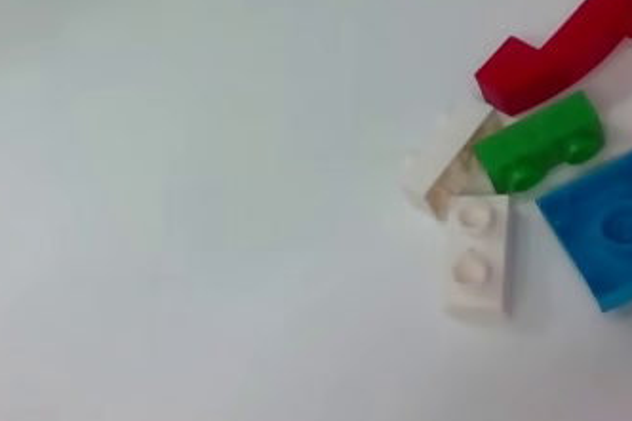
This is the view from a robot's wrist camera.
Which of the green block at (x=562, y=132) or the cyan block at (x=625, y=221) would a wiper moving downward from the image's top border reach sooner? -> the green block
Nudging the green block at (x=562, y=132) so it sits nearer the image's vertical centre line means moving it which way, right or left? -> left
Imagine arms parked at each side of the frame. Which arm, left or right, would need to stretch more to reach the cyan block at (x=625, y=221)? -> left
